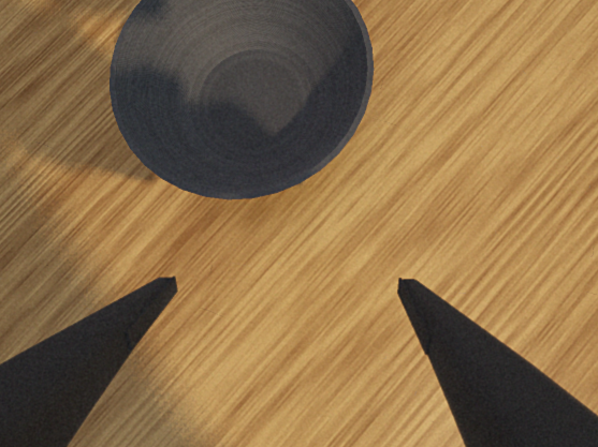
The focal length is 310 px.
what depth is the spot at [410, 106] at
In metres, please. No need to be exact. Somewhere near 0.18 metres.
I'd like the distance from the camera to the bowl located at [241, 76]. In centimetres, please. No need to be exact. The depth is 19 centimetres.
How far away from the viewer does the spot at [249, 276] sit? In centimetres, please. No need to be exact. Around 18 centimetres.
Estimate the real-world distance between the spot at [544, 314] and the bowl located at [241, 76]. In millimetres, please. Close to 220 millimetres.
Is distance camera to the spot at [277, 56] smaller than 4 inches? nope
